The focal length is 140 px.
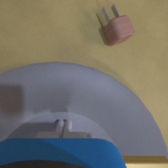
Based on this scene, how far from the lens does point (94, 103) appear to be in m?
0.145

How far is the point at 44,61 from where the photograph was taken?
0.480 ft

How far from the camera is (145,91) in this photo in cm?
17.5

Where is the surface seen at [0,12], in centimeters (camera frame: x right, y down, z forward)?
(-8.5, -7.3, 14.1)

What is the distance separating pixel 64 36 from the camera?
0.157 m

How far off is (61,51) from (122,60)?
72 millimetres

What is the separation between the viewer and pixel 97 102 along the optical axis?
14.5 centimetres

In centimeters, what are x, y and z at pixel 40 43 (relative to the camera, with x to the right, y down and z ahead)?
(-4.6, -4.2, 14.8)

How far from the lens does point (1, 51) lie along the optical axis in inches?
5.34

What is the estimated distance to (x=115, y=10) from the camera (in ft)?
0.534

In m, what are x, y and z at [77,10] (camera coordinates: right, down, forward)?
(-0.008, -0.084, 0.166)

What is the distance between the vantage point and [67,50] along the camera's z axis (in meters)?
0.155

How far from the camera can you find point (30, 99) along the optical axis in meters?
0.127
